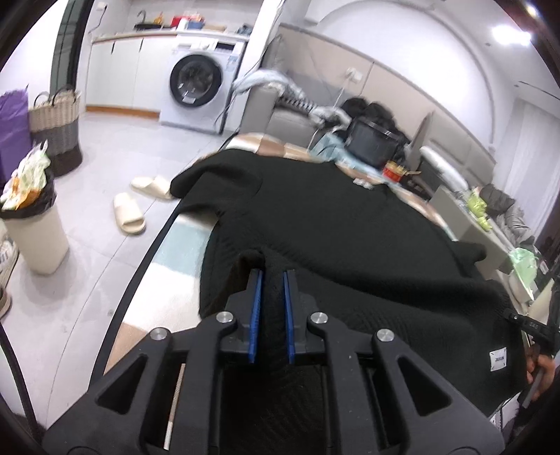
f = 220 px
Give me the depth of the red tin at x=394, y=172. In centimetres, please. 103 centimetres
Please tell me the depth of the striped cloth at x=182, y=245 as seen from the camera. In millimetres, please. 254 millimetres
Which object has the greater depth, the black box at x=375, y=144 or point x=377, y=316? The black box at x=375, y=144
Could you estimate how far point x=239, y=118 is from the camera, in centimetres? 194 centimetres
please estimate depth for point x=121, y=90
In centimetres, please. 176 centimetres
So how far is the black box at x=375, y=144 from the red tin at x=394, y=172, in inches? 8 inches
